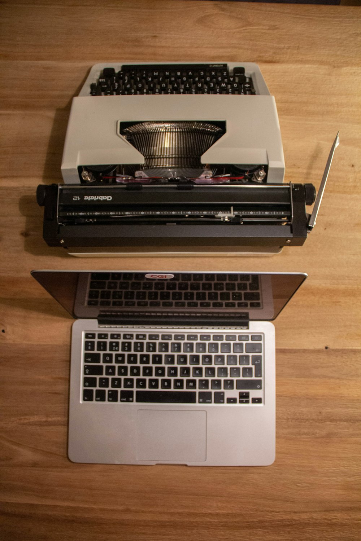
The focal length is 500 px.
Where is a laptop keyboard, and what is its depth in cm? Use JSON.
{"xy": [174, 368], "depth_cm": 71.5}
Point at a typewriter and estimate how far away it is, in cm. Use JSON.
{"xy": [175, 166], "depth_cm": 68.4}
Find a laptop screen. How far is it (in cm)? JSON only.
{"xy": [170, 294], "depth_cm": 66.6}
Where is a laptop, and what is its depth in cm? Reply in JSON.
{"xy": [172, 365], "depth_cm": 71.6}
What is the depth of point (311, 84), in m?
0.792
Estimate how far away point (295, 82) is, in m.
0.793
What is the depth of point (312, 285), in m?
0.725
